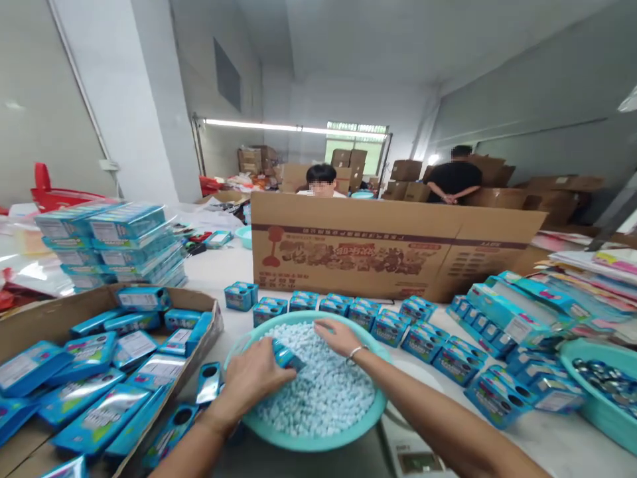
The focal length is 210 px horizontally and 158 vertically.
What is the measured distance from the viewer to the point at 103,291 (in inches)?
22.90

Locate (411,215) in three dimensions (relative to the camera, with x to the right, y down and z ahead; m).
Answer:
(0.297, -0.099, 0.659)

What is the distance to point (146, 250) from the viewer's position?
610mm

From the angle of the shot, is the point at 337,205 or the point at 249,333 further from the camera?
the point at 337,205

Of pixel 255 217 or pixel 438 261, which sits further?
pixel 438 261

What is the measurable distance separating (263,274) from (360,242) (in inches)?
15.91

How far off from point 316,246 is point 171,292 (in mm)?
454

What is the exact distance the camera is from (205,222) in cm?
151.0

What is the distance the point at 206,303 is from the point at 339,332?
0.388m

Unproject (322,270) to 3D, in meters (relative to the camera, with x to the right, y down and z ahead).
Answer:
(0.016, 0.153, 0.765)

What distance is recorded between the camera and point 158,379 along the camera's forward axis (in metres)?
0.440

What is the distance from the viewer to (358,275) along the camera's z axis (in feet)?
2.546

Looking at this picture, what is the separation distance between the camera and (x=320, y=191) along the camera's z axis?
1.262 m

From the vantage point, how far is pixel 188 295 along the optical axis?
1.921 ft

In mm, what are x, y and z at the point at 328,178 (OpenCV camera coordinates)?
(60, -474, 1229)

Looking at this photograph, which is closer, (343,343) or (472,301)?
(343,343)

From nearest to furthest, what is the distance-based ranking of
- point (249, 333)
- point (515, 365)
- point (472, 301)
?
point (249, 333), point (515, 365), point (472, 301)

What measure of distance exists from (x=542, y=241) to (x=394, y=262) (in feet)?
2.852

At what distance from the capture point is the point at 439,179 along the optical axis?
111.96 inches

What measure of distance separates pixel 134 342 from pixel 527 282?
3.674ft

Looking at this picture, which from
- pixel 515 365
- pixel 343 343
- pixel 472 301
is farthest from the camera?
pixel 472 301

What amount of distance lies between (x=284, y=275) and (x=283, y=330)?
0.951ft

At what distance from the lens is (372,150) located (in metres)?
7.496
